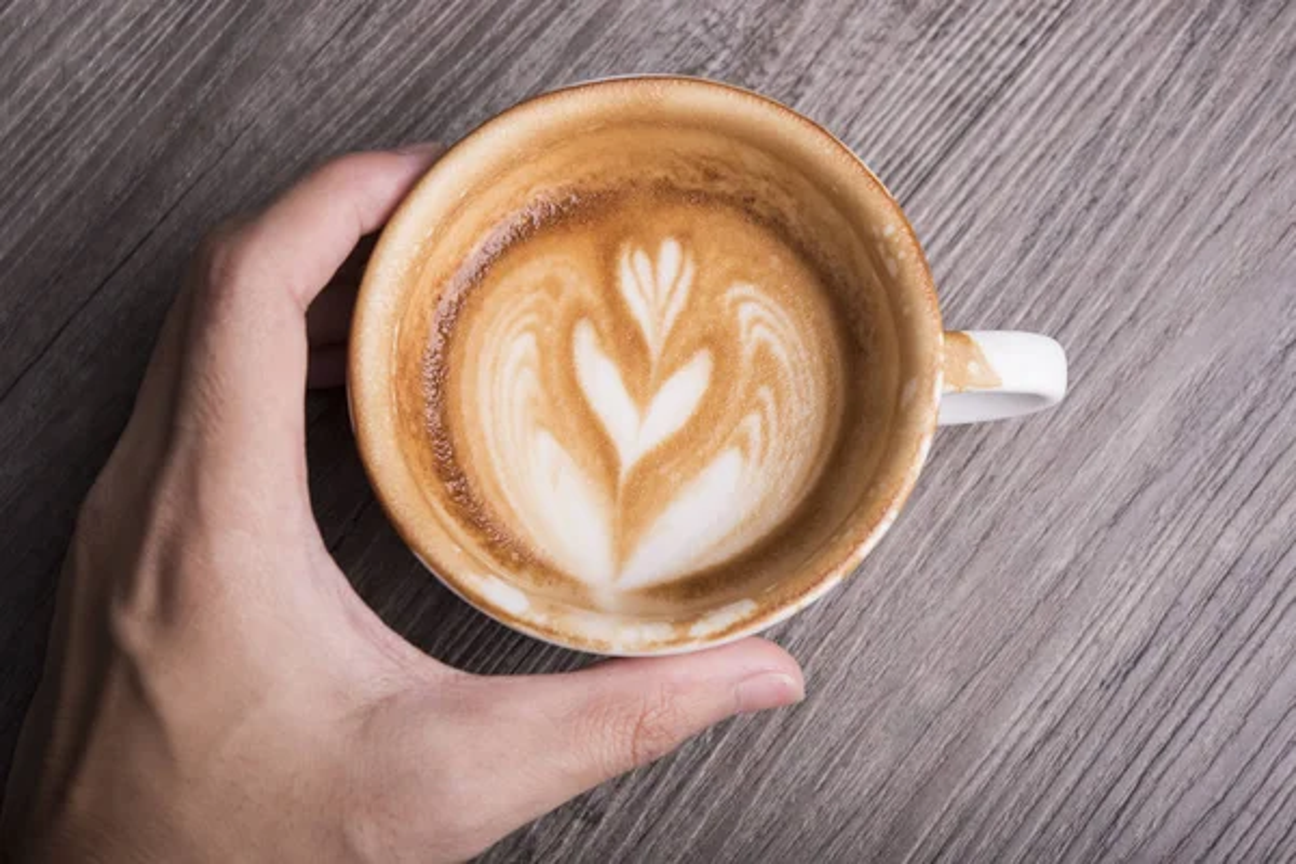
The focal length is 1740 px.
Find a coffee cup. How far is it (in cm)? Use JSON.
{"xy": [659, 363], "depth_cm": 28.7}
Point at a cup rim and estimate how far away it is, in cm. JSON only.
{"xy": [396, 480], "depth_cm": 26.9}
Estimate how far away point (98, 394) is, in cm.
31.0
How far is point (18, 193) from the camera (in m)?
0.31
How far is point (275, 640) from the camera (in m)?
0.27
